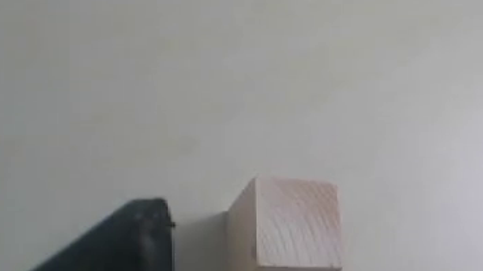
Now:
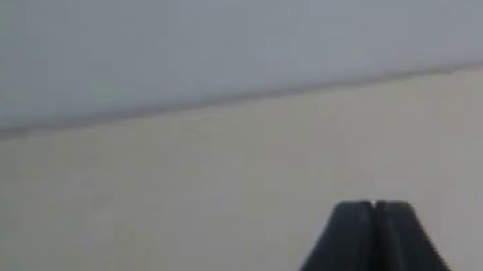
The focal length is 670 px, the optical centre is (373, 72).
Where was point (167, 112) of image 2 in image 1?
out of view
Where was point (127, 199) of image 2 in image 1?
out of view
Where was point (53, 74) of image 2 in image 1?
out of view
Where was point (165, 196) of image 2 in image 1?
out of view
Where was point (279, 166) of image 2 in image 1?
out of view
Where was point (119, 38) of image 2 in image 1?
out of view
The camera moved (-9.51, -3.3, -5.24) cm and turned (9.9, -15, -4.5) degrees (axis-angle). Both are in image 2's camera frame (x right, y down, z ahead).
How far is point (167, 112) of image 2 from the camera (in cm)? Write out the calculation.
In image 1: out of view, so can't triangulate
Depth ≈ 37.5 cm
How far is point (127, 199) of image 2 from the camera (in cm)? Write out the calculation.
In image 1: out of view, so can't triangulate
Depth ≈ 33.6 cm
